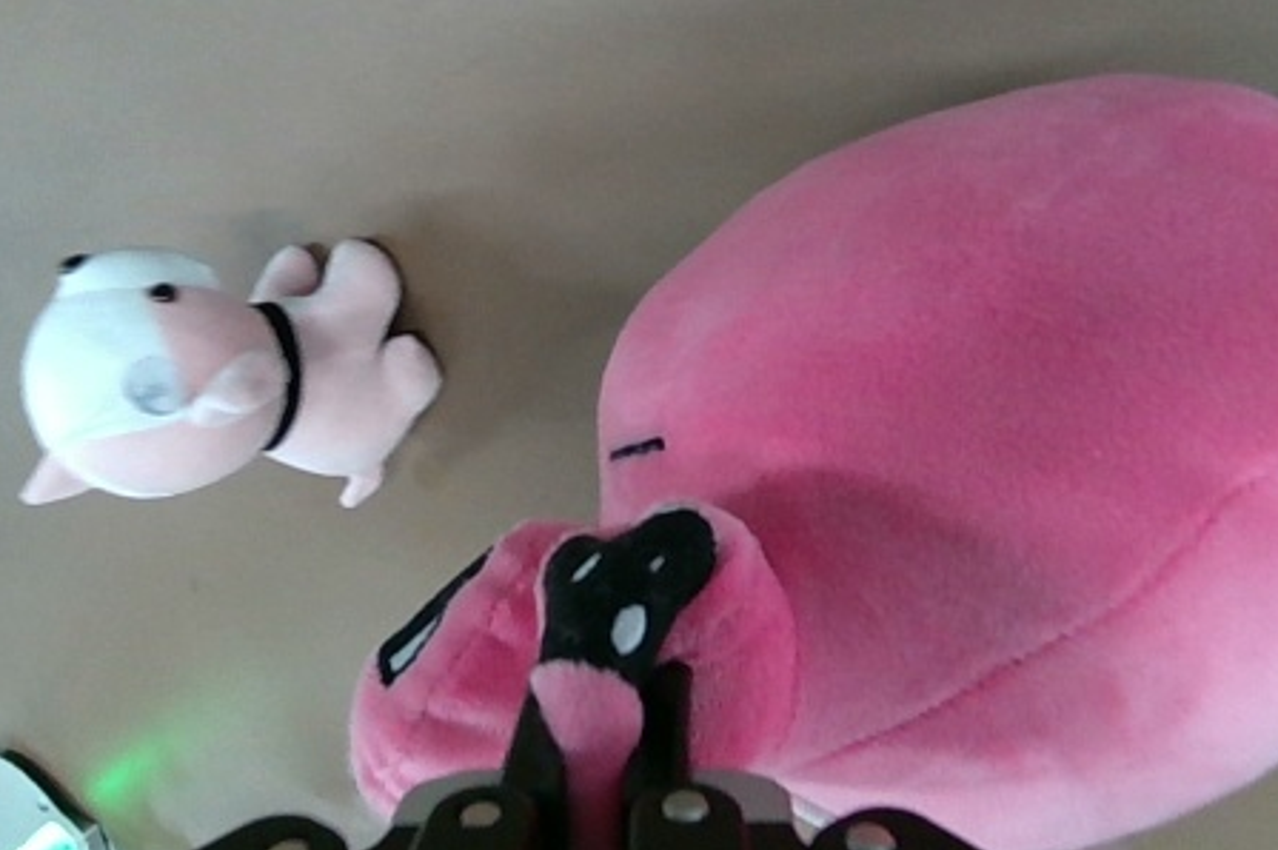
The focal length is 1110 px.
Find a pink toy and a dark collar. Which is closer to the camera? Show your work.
Pink toy: pixel (158, 377), depth ~ 45.6 cm
Dark collar: pixel (272, 312), depth ~ 53.1 cm
Compare the depths: 45.6 < 53.1
Closer to the camera: pink toy
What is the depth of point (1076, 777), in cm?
17.7
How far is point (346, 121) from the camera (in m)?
0.56
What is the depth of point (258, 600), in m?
0.76
